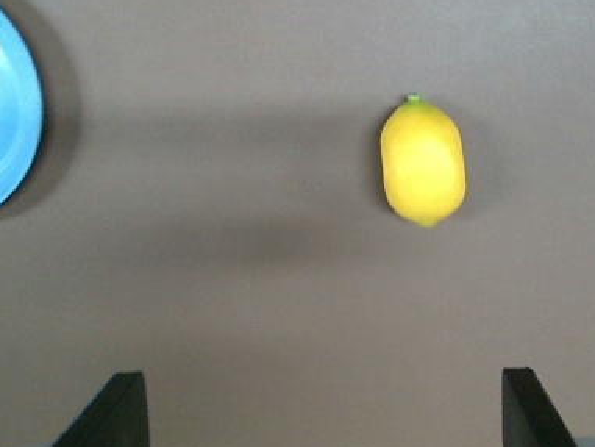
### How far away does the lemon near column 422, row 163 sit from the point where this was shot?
About 0.398 m

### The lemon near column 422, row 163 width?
About 0.056 m

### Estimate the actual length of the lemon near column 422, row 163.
About 0.091 m

